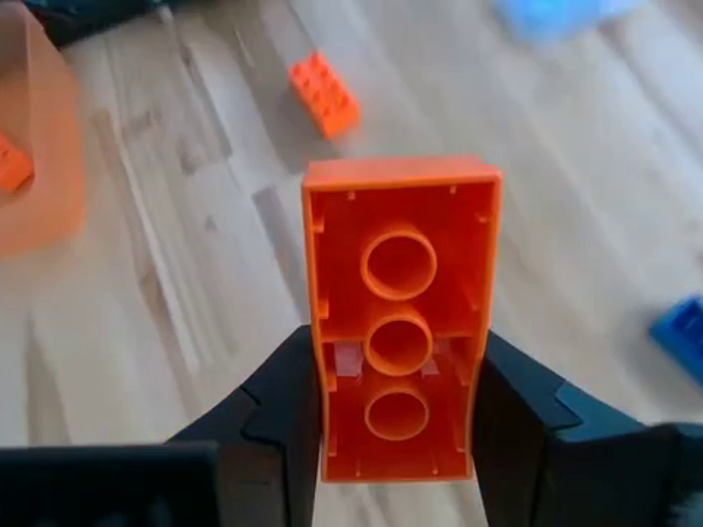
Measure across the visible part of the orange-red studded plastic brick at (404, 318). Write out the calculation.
Physical size ≈ 3.1 cm
Edges: (312, 321), (488, 317)
Apparent size = √((488 - 312)² + (321 - 317)²) = 176 px
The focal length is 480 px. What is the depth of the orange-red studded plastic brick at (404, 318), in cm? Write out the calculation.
Depth = focal length × physical size / apparent size = 480 × 3.1 / 176 = 8.5 cm
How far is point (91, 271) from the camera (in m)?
0.366
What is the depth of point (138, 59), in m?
0.422
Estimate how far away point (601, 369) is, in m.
0.309
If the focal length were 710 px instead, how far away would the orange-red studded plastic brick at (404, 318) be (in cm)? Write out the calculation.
Depth = focal length × physical size / apparent size = 710 × 3.1 / 176 = 12.5 cm
